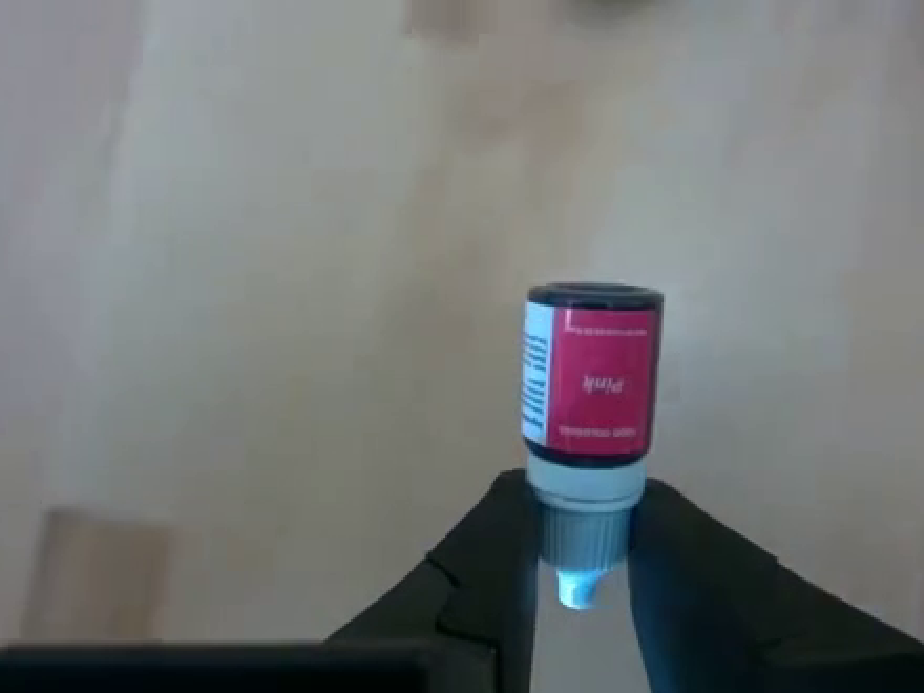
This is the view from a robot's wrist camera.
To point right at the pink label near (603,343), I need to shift 0.1 cm right and 3.0 cm up.
